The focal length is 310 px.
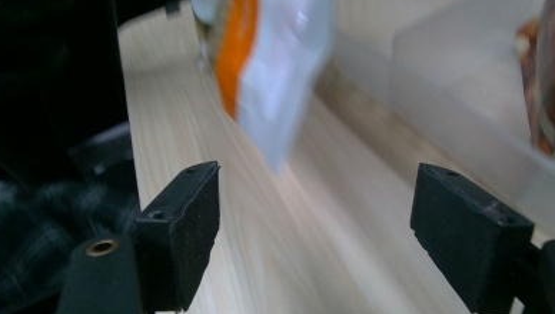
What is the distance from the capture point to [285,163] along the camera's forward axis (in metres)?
0.22

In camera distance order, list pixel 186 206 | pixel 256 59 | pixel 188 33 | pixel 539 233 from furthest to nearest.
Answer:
1. pixel 188 33
2. pixel 539 233
3. pixel 256 59
4. pixel 186 206

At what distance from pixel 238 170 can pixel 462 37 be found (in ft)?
0.63

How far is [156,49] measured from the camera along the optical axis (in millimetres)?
393

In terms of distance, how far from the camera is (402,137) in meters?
0.21

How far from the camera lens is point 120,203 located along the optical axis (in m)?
0.32

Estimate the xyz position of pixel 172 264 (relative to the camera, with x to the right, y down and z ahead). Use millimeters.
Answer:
(-23, 23, 68)

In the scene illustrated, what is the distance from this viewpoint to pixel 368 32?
0.31 metres

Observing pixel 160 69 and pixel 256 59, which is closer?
pixel 256 59

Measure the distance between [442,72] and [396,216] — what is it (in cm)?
13.2

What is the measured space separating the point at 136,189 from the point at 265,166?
17.4 centimetres

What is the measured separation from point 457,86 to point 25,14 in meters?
0.37

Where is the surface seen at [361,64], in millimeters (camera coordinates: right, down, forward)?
(64, -70, 236)

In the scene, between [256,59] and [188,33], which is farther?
[188,33]

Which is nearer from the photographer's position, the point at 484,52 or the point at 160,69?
the point at 484,52

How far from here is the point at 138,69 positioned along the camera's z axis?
0.37m

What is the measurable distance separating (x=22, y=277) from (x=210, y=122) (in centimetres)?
18.0

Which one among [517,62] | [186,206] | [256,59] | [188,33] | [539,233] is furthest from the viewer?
[188,33]

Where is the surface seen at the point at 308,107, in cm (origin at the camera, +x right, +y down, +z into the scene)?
(2.6, -4.1, 25.8)

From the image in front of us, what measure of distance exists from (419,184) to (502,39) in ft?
0.71

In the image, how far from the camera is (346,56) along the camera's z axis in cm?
25.2

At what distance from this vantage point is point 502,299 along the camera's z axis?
0.07 metres

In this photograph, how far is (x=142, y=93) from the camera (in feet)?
1.09
